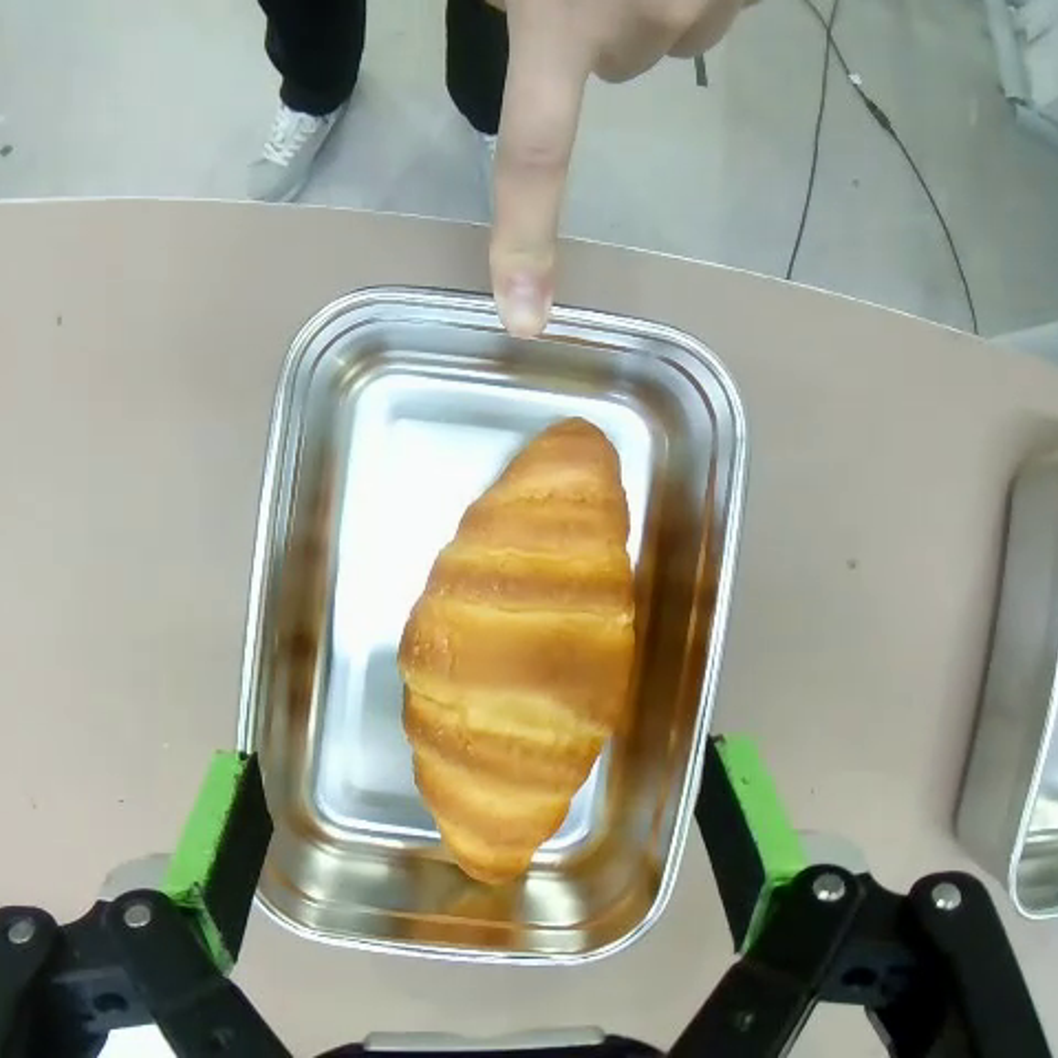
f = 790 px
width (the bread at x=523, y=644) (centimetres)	6.8
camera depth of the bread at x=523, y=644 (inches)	8.5
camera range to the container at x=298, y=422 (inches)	8.3
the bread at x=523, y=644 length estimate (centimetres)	13.4
